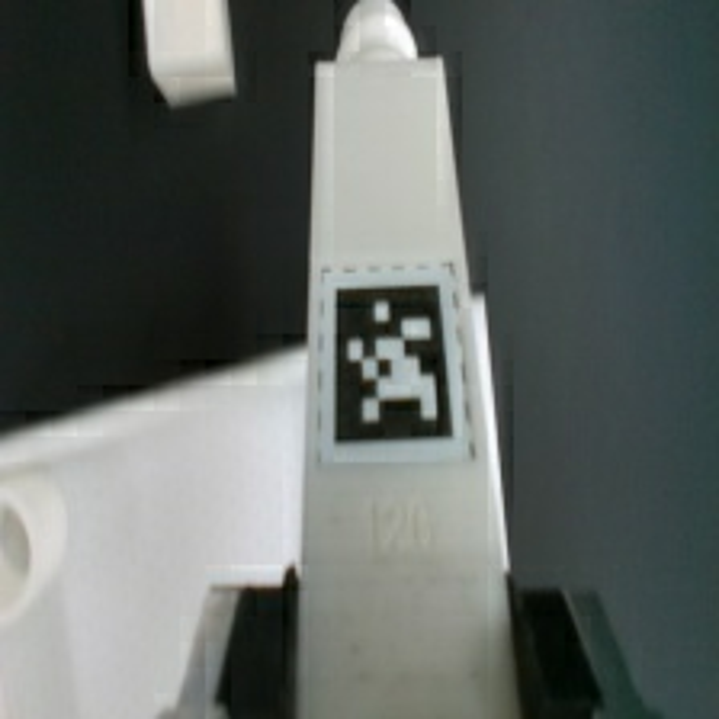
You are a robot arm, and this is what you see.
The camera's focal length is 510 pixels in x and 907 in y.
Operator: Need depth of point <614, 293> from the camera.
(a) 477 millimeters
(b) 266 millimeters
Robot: b
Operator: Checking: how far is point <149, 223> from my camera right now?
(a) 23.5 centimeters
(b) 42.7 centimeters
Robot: a
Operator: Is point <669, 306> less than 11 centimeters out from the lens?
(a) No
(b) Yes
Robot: a
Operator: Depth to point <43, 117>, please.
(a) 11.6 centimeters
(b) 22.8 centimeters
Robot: b
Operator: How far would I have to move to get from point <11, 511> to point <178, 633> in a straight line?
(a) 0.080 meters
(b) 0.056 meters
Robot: a
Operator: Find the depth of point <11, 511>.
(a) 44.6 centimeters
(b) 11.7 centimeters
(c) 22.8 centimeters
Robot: c
